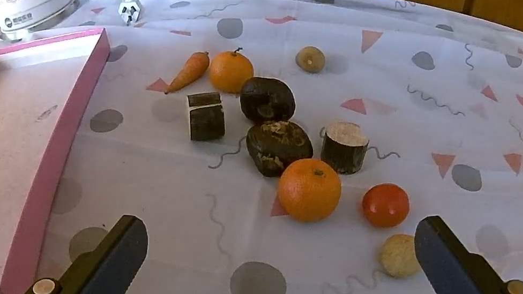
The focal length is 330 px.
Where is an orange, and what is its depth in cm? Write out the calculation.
Location: (309, 185)
Opposite edges: (286, 167), (331, 212)
Size in pixels = sqrt((331 - 286)**2 + (212 - 167)**2) = 64 px
Real size ~ 3.8 cm
Depth = focal length * real size / size in pixels = 330 * 3.8 / 64 = 19.6 cm
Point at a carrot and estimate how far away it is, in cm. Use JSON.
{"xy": [196, 66], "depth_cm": 30.7}
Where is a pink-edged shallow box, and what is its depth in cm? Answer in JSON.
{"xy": [17, 107], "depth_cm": 25.6}
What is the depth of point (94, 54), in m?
0.287
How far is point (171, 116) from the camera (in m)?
0.266
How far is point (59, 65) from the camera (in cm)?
31.4
